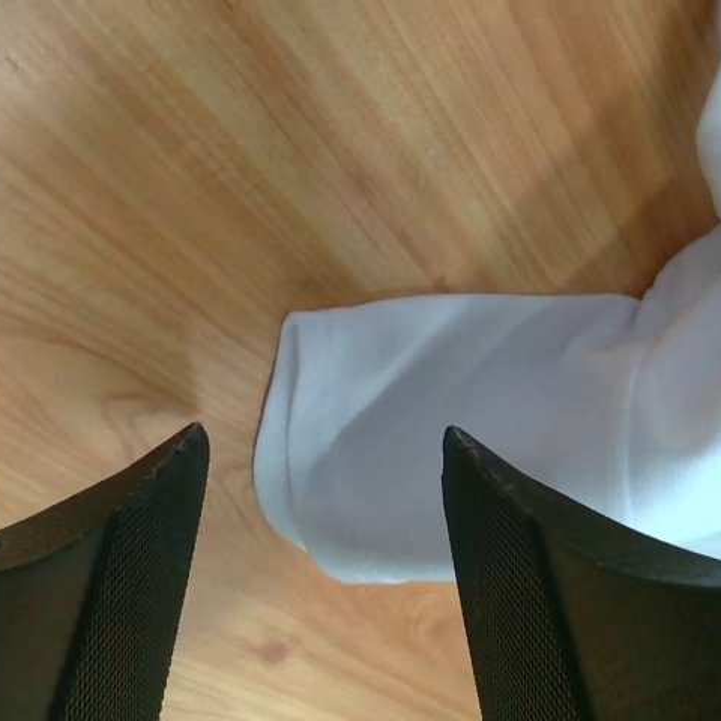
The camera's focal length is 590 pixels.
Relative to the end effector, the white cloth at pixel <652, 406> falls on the right.
